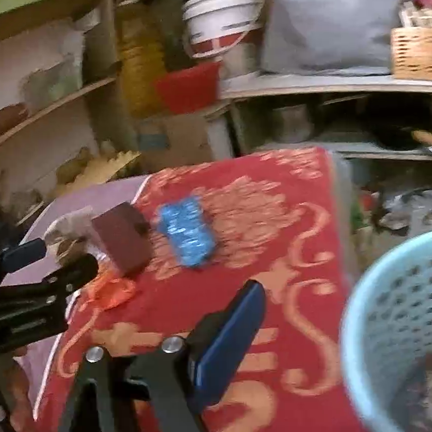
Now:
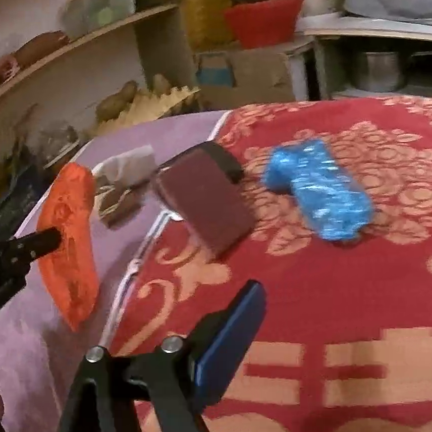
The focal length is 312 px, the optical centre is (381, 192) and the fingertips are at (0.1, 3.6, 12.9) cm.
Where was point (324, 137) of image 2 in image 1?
[210, 192]
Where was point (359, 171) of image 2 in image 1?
[224, 217]
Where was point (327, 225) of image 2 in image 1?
[183, 257]
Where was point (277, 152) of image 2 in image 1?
[166, 207]
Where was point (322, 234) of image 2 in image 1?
[182, 263]
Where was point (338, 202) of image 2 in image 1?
[193, 240]
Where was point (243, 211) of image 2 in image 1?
[143, 251]
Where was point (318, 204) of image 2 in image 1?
[179, 243]
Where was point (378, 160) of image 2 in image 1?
[240, 207]
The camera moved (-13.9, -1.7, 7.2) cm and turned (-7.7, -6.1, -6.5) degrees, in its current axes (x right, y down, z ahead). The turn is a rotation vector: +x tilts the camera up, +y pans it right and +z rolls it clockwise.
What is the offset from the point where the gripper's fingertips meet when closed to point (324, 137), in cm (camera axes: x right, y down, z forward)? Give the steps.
In image 1: (210, 192)
Lens distortion: too large to triangulate
Estimated depth ≈ 36.7 cm
Right of the camera ≈ -6.9 cm
Down from the camera ≈ -6.7 cm
Offset = (right, down, depth) − fingertips = (-6.9, -6.7, 36.7) − (0.1, 3.6, 12.9) = (-7.0, -10.3, 23.8) cm
Between the fingers? no
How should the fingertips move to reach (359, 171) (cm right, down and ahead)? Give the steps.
In image 1: (224, 217)
Lens distortion: too large to triangulate
Estimated depth ≈ 31.0 cm
Right of the camera = (x − centre x) × depth / focal length = (359 − 381) × 31.0 / 312 = -2.2 cm
Down from the camera = (y − centre y) × depth / focal length = (171 − 192) × 31.0 / 312 = -2.1 cm
Offset = (right, down, depth) − fingertips = (-2.2, -2.1, 31.0) − (0.1, 3.6, 12.9) = (-2.3, -5.7, 18.1) cm
Between the fingers? no
